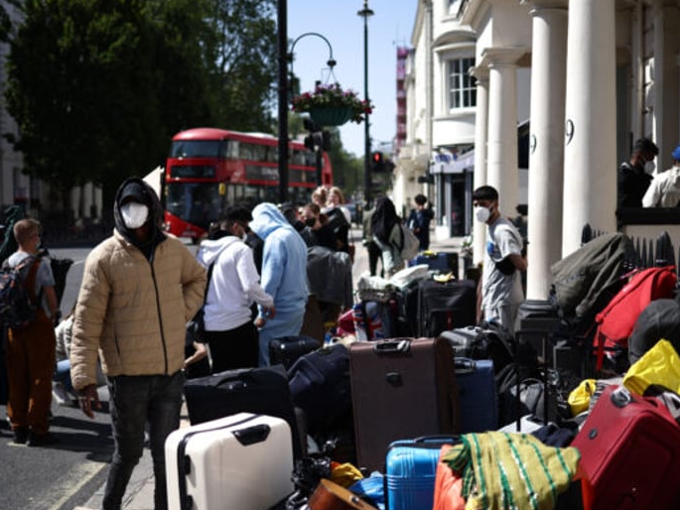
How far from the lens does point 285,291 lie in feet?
27.5

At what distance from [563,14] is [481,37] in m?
4.81

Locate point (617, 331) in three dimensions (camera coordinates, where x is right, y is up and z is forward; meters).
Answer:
(1.64, -0.45, 6.47)

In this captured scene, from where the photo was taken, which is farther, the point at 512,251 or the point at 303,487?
the point at 512,251

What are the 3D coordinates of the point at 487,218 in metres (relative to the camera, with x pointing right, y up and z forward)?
(1.24, 0.30, 9.19)

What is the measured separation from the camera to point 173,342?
5.91 meters

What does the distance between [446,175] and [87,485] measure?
146ft

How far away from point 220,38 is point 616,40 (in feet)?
179

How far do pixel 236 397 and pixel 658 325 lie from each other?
224 cm

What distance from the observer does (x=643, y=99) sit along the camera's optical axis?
16.1 meters

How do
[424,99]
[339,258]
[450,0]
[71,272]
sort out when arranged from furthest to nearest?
[424,99] > [450,0] > [71,272] > [339,258]

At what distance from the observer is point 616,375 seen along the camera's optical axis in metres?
6.83

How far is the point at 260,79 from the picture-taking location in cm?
6905

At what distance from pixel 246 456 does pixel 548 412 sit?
1.90 m

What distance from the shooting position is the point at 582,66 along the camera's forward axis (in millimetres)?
9712

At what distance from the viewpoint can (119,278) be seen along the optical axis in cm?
576

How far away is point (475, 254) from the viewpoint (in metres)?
18.1

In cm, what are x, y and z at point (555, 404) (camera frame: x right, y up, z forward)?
(118, -82, 599)

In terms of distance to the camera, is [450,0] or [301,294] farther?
[450,0]

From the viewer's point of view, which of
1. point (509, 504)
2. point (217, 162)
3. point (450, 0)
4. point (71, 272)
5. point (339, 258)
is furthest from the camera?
point (450, 0)

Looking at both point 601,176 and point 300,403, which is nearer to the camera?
point 300,403

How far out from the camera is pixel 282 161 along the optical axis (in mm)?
13654

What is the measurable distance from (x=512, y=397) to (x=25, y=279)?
4182mm
